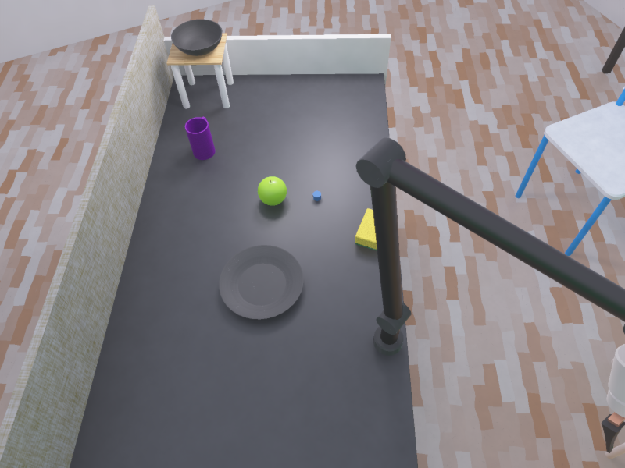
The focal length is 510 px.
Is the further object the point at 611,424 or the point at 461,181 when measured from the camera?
the point at 461,181

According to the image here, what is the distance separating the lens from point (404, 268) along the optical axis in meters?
2.387

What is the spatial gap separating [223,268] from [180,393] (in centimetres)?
33.1

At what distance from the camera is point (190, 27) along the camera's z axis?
1.632 m

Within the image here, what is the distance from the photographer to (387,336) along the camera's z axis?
1.174m

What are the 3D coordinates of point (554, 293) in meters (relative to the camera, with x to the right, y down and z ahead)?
(1.081, 0.267, 2.293)

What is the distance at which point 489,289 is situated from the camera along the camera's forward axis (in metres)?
2.313

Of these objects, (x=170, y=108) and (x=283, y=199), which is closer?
(x=283, y=199)

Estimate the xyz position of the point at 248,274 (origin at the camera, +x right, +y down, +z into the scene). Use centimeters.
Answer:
(-17.2, 10.7, 136.5)

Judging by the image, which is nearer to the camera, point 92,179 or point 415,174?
point 415,174

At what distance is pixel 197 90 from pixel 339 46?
51.5cm

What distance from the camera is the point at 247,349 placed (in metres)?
1.250

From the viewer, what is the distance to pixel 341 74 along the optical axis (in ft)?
5.972

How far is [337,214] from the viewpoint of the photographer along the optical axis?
147.2 cm

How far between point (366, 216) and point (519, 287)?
4.029 feet

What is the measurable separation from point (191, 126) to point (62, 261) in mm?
626

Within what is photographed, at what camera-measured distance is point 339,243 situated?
4.646 ft
